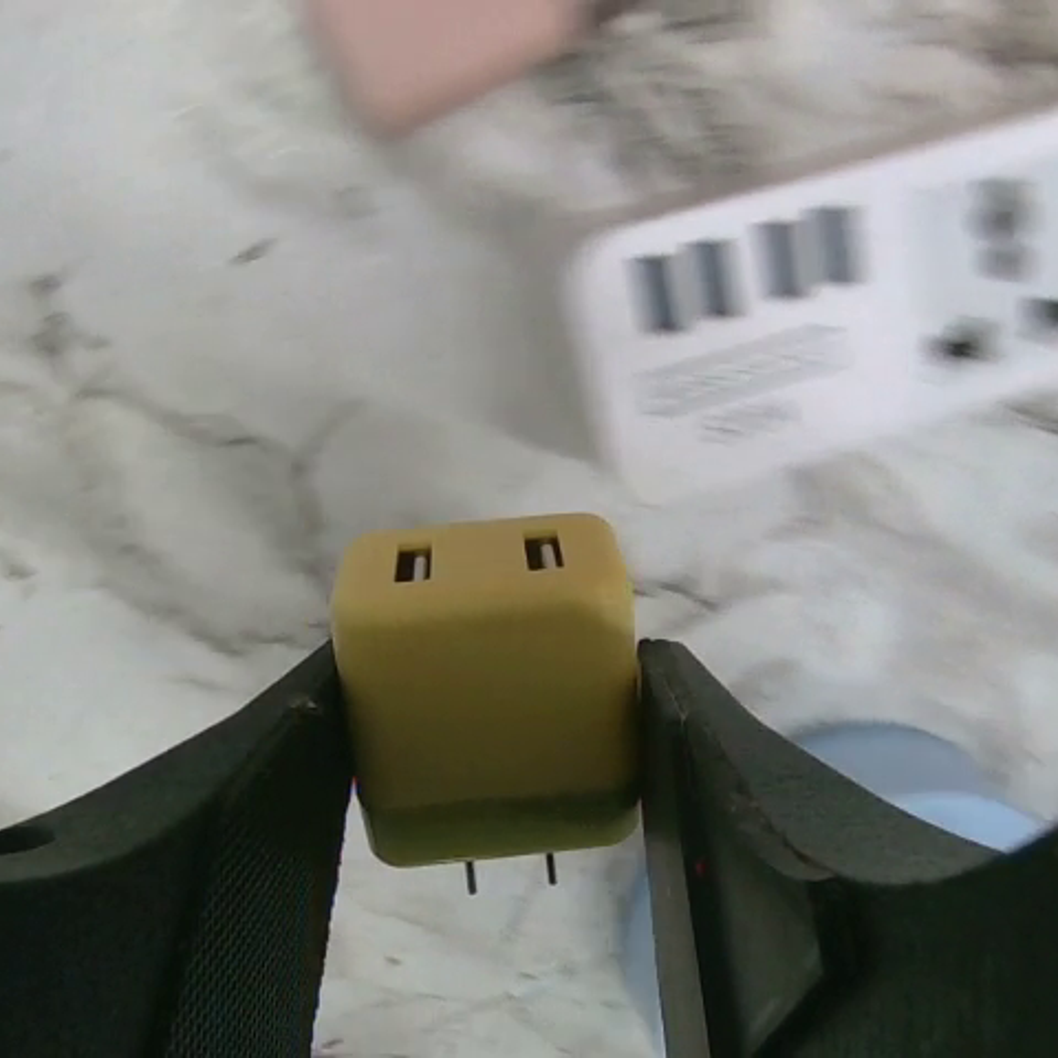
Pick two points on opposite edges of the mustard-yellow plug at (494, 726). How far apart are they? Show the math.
Real span ≈ 4.8 cm
Edge pixels: (472, 524), (509, 857)
Apparent span = sqrt((509 - 472)^2 + (857 - 524)^2) = 335 px
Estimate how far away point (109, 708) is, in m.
0.191
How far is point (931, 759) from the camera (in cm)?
22.2
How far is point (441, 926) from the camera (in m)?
0.227
